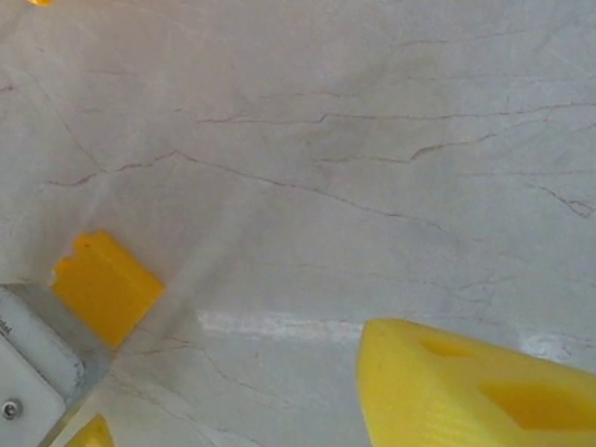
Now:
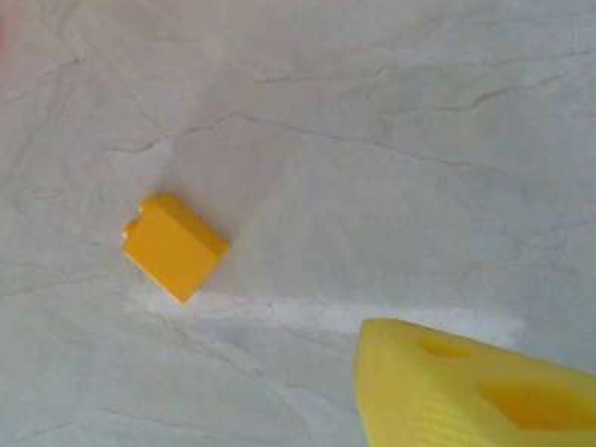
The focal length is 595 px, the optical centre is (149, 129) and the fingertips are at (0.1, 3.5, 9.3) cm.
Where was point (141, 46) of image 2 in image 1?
[79, 76]
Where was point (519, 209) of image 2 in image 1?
[451, 262]
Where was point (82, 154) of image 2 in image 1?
[12, 185]
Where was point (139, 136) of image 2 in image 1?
[74, 170]
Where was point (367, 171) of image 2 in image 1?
[306, 217]
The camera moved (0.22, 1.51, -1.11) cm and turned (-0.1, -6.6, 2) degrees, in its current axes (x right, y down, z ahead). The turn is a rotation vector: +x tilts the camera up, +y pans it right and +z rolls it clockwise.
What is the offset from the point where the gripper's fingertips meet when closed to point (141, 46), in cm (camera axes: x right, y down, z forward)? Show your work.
Match in image 1: (79, 76)
Lens distortion: small
With the camera's turn undone = (79, 76) rotated by (0.1, 6.6, -2) degrees = (146, 77)
Disparity in y = 77 - 46 = 31 px
Pixels from centre = 77 - 129 = -52 px
Depth = (focal length × move down - pixels from centre × move ahead) / disparity = (595 × 1.51 - (-52) × (-1.11)) / 31 = (898.45 - 57.72) / 31 = 840.73 / 31 = 27.1 cm
Right of the camera = (x - centre x) × depth / focal length = (141 - 149) × 27.1 / 595 = -0.4 cm
Down from the camera = (y - centre y) × depth / focal length = (46 - 129) × 27.1 / 595 = -3.8 cm
Offset = (right, down, depth) - fingertips = (-0.4, -3.8, 27.1) - (0.1, 3.5, 9.3) = (-0.5, -7.3, 17.8) cm
If I closed now, would that point be between the fingertips? no
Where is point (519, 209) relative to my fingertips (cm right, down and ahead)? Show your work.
Match in image 1: (451, 262)
Lens distortion: small
With the camera's turn undone = (451, 262) rotated by (0.1, 6.6, -2) degrees = (548, 258)
Disparity in y = 258 - 209 = 49 px
Pixels from centre = 258 - 129 = 129 px
Depth = (focal length × move down - pixels from centre × move ahead) / disparity = (595 × 1.51 - 129 × (-1.11)) / 49 = (898.45 - (-143.19)) / 49 = 1041.64 / 49 = 21.3 cm
Right of the camera = (x - centre x) × depth / focal length = (519 - 149) × 21.3 / 595 = 13.2 cm
Down from the camera = (y - centre y) × depth / focal length = (209 - 129) × 21.3 / 595 = 2.9 cm
Offset = (right, down, depth) - fingertips = (13.2, 2.9, 21.3) - (0.1, 3.5, 9.3) = (13.1, -0.6, 12.0) cm
If I closed now, would that point be between the fingertips? no
